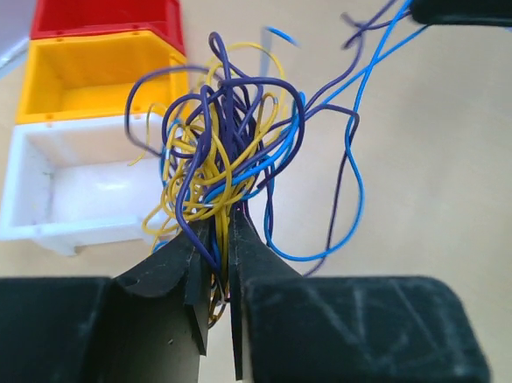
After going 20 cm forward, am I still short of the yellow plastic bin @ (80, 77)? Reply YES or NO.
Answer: YES
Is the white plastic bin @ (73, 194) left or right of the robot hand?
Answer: left
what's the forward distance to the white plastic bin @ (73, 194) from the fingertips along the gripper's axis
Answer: 14.9 cm
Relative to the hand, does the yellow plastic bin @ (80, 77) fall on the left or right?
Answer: left
